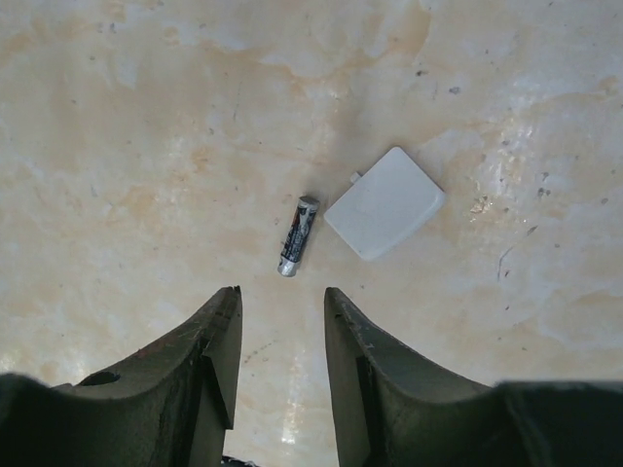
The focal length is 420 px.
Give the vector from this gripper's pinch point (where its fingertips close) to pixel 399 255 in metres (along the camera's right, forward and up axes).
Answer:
(0.054, 0.062, 0.011)

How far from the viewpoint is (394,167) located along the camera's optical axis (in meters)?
0.193

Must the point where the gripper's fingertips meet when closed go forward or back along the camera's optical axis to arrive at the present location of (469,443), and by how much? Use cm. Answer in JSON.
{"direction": "back", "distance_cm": 11.1}

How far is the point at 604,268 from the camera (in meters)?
0.193

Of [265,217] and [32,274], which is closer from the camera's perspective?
[265,217]

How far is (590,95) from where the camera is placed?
0.170m

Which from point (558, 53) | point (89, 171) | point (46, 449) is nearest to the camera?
point (46, 449)

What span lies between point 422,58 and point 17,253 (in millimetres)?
266

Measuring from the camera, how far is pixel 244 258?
0.749 feet

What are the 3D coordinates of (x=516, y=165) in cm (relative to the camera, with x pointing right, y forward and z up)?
(8.8, 18.5, 2.9)

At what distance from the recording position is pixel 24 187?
0.791 ft

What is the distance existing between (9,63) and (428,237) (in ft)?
0.771

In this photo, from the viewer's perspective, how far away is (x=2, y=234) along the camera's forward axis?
0.259 metres

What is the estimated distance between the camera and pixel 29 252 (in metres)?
0.259

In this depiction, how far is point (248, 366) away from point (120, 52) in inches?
7.37

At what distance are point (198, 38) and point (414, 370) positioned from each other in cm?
17.6

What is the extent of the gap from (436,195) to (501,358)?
9.5 centimetres

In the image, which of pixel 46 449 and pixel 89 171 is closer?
pixel 46 449

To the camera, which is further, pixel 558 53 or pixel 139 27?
pixel 139 27

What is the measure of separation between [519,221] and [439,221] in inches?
1.35

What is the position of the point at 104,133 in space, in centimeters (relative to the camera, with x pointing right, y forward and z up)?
(-11.0, 21.8, 5.3)

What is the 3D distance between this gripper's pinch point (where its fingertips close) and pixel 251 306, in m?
0.096

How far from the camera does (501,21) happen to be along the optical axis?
16.6 cm

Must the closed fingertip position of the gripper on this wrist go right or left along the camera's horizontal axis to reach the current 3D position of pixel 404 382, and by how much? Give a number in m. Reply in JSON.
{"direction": "right", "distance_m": 0.027}

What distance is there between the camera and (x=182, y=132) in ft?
0.686

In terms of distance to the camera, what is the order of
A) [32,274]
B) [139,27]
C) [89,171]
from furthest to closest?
[32,274], [89,171], [139,27]

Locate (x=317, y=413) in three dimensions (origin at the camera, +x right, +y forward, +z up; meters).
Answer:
(0.004, 0.258, -0.111)
